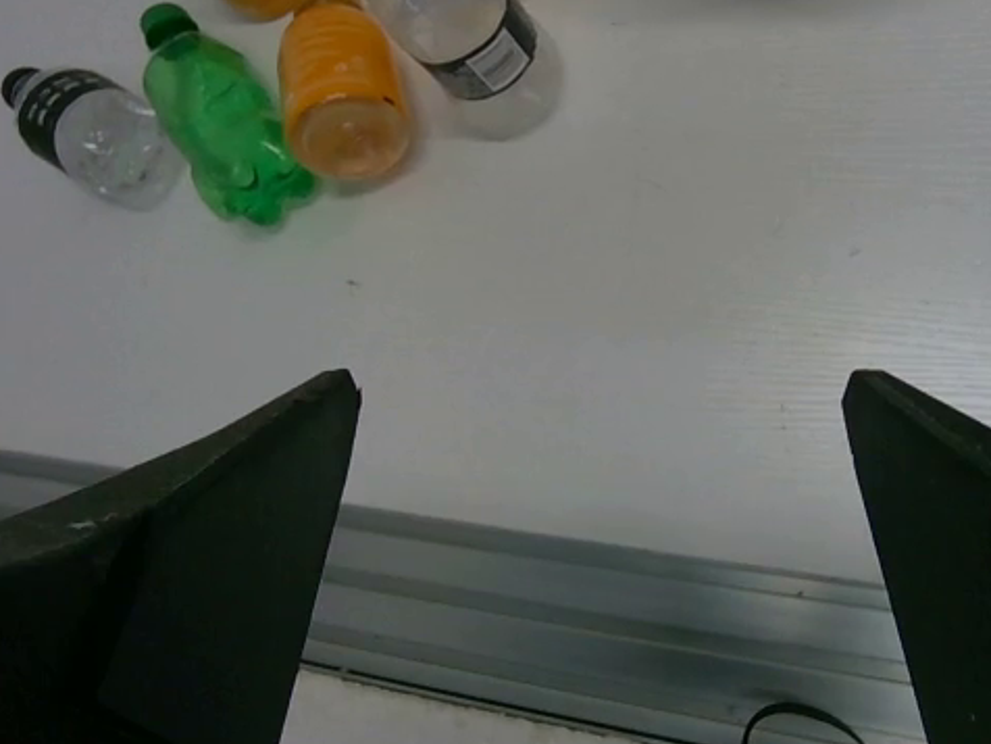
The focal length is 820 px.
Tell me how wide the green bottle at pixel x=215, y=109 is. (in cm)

Maybe 5.9 cm.

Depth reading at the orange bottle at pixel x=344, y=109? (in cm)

41.0 cm or so.

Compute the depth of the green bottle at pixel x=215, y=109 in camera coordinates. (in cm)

Estimated at 45.9 cm.

